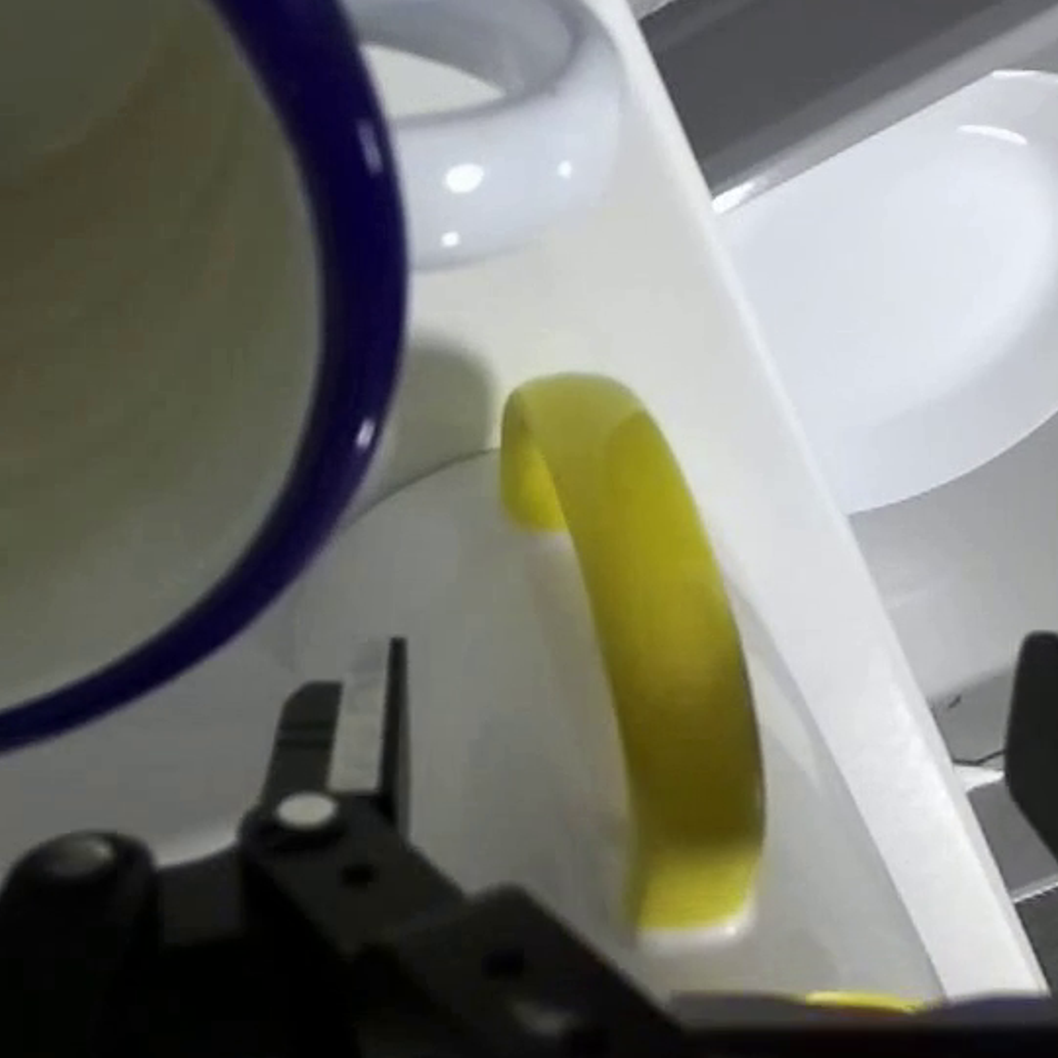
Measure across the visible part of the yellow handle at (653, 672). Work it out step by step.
Actual span ≈ 7.3 cm
Opposite edges: (563, 375), (730, 926)
Apparent span = √((730 − 563)² + (926 − 375)²) = 576 px
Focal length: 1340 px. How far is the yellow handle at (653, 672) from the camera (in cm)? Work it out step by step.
Distance from the camera = focal length × actual span ÷ apparent span = 1340 × 7.3 ÷ 576 = 17.0 cm
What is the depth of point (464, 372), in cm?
20.3
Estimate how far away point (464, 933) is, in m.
0.095
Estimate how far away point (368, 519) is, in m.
0.218
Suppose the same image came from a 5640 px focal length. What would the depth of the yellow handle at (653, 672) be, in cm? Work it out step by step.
Distance from the camera = focal length × actual span ÷ apparent span = 5640 × 7.3 ÷ 576 = 71.5 cm
